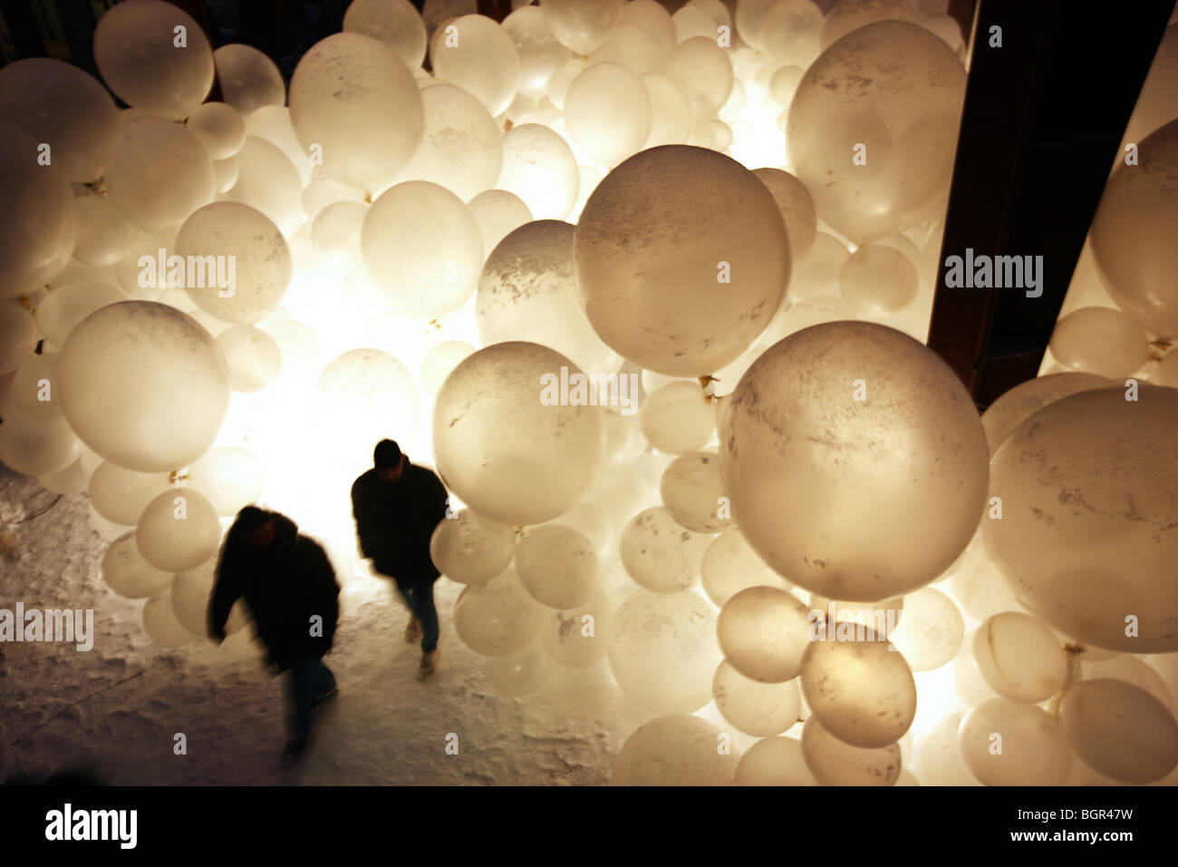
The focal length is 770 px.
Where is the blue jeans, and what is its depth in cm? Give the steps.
Pixel: (306, 694)
Opposite edges: (293, 740), (317, 659)
Size in the image = √((317 - 293)² + (740 - 659)²) = 84 px
Real size ≈ 49.6 cm
Distance = focal length · real size / size in the image = 770 · 49.6 / 84 = 454.7 cm
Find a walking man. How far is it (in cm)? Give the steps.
Pixel: (282, 608)
Opposite edges: (254, 506), (305, 752)
Size in the image = √((305 - 254)² + (752 - 506)²) = 251 px
Real size ≈ 141.3 cm
Distance = focal length · real size / size in the image = 770 · 141.3 / 251 = 433.5 cm
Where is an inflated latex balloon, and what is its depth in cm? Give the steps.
Pixel: (854, 462)
Opposite edges: (793, 334), (915, 587)
Size in the image = √((915 - 793)² + (587 - 334)²) = 281 px
Real size ≈ 96.2 cm
Distance = focal length · real size / size in the image = 770 · 96.2 / 281 = 263.6 cm
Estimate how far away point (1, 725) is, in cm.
477.8
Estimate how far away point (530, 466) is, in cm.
327.2
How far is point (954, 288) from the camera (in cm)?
374.2
